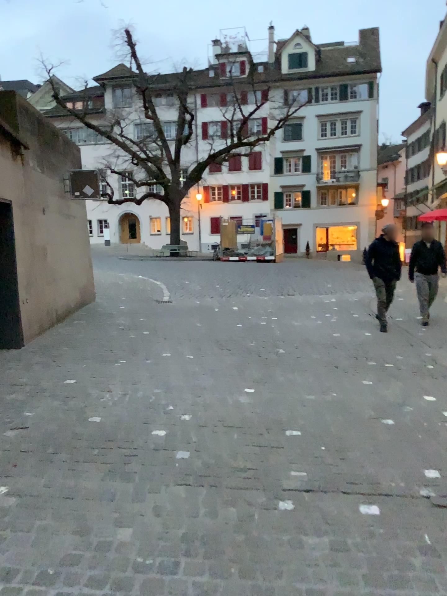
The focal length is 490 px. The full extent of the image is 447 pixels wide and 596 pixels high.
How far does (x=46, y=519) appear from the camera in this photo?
2.37 metres

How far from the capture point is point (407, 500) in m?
2.60

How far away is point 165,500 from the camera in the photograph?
2.56 metres

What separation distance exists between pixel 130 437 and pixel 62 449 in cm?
44

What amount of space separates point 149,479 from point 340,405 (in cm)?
193

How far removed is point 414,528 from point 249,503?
0.81m

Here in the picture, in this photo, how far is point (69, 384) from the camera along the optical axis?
459 centimetres

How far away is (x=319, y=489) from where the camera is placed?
271 centimetres

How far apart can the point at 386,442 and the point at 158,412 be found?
1717 millimetres

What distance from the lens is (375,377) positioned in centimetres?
489

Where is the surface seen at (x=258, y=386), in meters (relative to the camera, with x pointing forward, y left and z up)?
(4.60, -0.34, -0.89)

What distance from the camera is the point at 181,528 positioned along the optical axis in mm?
2324

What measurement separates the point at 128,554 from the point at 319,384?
2890 mm

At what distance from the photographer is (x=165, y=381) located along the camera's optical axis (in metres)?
4.71

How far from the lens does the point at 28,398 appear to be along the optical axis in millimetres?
4211

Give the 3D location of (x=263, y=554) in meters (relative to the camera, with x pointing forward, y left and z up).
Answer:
(2.14, -0.18, -1.14)

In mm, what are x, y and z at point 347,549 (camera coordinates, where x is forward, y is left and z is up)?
(2172, -549, -1139)
